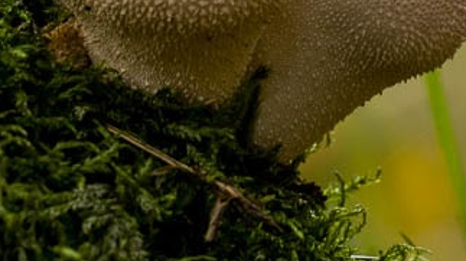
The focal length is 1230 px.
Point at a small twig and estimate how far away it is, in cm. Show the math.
Position in the image: (218, 186)
Opposite edges: (107, 126), (282, 231)
Size in the image = sqrt((282 - 107)**2 + (231 - 126)**2) = 204 px
Actual size ~ 2.8 cm
Depth = focal length * actual size / size in the image = 1230 * 2.8 / 204 = 16.9 cm
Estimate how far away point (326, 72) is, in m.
0.20
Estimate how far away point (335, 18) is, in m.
0.19
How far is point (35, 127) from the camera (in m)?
0.17
